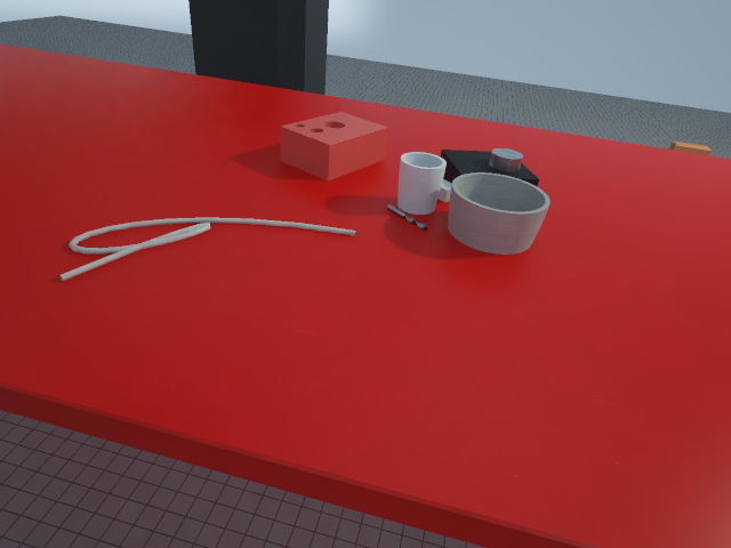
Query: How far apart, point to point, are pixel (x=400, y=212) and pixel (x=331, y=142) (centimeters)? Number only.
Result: 14.1
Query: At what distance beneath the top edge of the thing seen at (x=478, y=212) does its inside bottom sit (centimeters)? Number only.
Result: 4.5
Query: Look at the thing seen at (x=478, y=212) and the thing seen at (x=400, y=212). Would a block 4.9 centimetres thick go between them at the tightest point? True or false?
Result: false
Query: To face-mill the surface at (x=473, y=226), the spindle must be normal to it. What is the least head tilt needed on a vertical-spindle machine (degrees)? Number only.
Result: 84
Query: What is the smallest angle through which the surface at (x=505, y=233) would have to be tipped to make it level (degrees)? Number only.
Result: 84
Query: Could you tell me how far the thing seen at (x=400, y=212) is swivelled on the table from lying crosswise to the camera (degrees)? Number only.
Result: 50
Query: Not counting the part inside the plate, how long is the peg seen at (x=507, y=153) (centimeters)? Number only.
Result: 1.8
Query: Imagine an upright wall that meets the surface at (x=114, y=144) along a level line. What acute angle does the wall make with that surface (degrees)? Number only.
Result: 90
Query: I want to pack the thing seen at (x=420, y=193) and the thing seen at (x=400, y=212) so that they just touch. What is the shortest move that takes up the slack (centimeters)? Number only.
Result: 1.0
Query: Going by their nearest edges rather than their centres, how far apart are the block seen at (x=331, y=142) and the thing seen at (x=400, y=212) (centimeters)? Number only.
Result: 10.5
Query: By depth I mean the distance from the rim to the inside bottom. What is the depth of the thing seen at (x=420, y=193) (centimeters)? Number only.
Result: 5.2
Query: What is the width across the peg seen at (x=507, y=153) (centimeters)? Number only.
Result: 4.1
